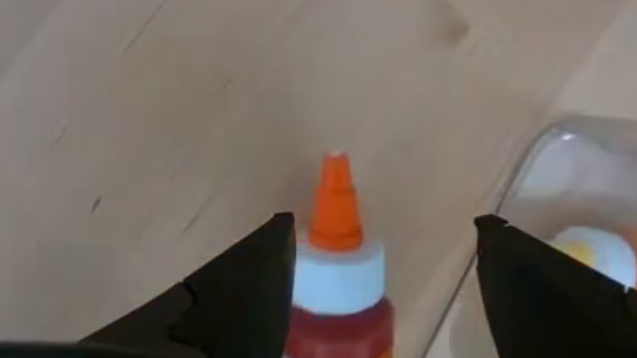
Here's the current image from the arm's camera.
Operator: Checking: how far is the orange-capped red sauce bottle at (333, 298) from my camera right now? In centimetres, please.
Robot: Estimated at 14.0 cm.
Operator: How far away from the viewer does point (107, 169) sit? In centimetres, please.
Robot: Looks like 14.1 cm.
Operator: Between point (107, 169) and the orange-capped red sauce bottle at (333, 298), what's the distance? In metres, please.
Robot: I get 0.067 m.
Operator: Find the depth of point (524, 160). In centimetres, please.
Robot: About 19.5 cm from the camera.
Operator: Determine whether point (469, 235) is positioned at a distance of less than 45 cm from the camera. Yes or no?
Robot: Yes.
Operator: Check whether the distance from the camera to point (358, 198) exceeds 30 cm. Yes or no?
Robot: No.
